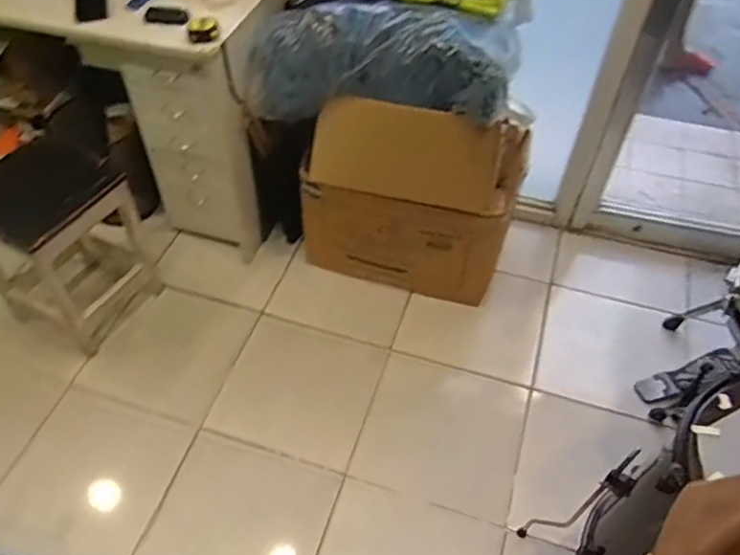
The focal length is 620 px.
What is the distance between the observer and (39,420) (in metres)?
1.491

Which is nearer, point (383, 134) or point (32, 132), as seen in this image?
point (383, 134)

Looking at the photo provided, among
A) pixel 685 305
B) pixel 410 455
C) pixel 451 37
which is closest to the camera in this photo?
pixel 451 37

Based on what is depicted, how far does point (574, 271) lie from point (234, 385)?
0.991 metres

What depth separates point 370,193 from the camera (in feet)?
5.195

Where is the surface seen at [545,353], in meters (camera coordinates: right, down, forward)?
(0.501, 0.221, 1.796)

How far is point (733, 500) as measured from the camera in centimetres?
37.4

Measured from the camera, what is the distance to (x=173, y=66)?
1.423 m

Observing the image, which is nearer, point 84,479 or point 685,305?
point 84,479

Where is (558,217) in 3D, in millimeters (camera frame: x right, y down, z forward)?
(557, -174, 1883)

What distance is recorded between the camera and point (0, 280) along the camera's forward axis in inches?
63.14

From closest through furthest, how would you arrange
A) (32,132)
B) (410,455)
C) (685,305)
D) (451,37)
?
1. (451,37)
2. (410,455)
3. (685,305)
4. (32,132)

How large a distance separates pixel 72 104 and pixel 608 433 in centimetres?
171.7

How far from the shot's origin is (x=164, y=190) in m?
1.797

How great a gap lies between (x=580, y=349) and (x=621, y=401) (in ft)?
0.744

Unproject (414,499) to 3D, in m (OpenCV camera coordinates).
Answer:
(0.103, 0.525, 1.443)

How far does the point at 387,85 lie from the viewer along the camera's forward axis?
143.4 centimetres

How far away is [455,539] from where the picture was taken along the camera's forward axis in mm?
1403

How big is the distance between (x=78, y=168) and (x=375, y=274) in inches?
32.52

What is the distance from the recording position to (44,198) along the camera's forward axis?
1.433 m

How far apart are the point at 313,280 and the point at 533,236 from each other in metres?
0.640

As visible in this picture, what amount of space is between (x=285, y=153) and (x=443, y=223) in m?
0.449

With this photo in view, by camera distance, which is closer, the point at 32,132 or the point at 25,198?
the point at 25,198
